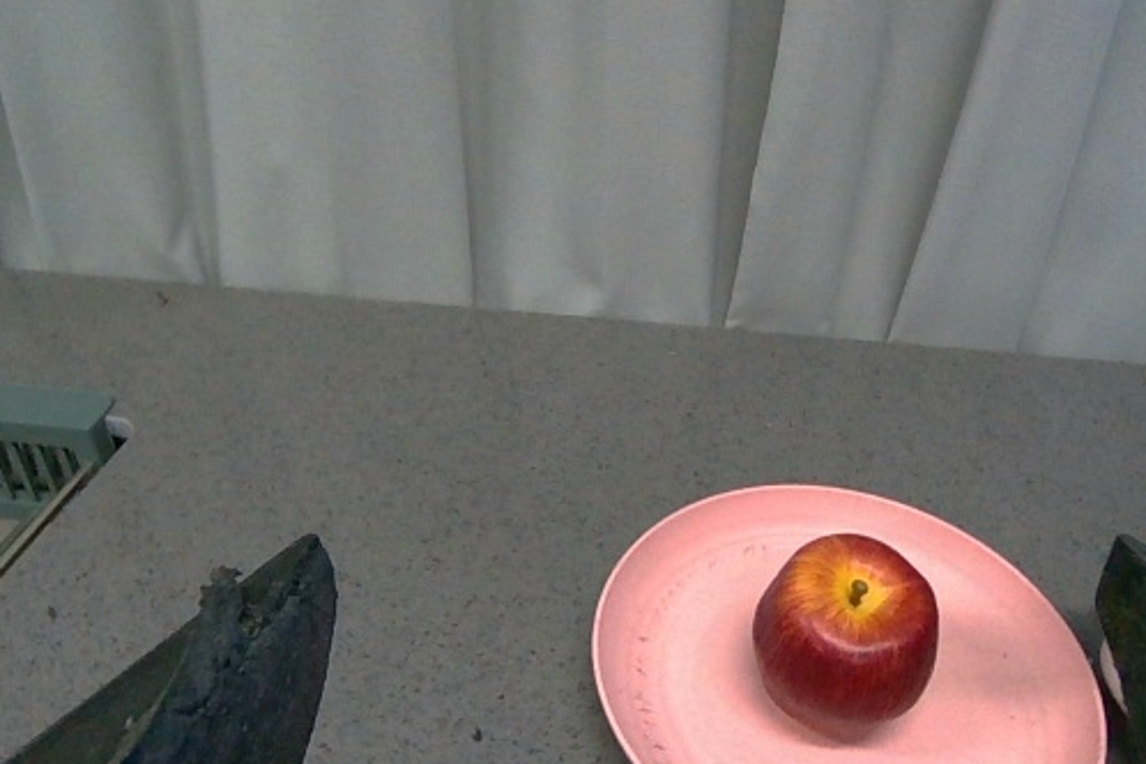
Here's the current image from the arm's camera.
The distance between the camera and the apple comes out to 37 cm.
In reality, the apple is 8 cm wide.
